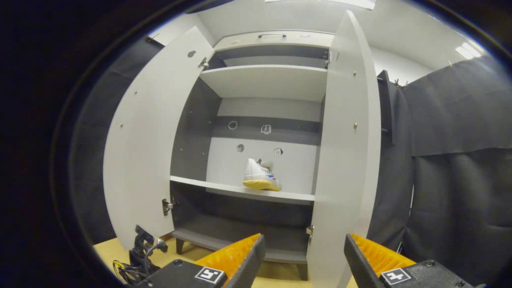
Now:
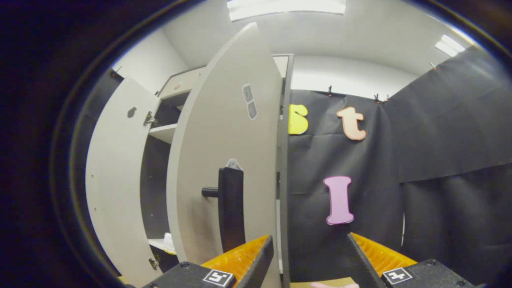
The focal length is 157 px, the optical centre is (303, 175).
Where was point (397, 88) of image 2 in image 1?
[415, 77]
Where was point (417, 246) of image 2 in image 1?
[423, 220]
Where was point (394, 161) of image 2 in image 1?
[409, 137]
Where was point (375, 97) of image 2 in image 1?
[395, 81]
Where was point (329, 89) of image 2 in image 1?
hidden
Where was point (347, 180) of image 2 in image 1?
hidden
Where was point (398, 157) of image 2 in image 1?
[412, 134]
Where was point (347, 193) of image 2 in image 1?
hidden
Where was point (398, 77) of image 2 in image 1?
[415, 68]
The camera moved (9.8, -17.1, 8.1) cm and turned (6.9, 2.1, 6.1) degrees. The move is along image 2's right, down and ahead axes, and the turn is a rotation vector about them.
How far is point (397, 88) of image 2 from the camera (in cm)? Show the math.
Match in image 1: (415, 77)
Lens distortion: too large to triangulate
Estimated depth ~ 110.0 cm
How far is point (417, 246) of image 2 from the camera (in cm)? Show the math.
Match in image 1: (423, 220)
Lens distortion: too large to triangulate
Estimated depth ~ 70.7 cm
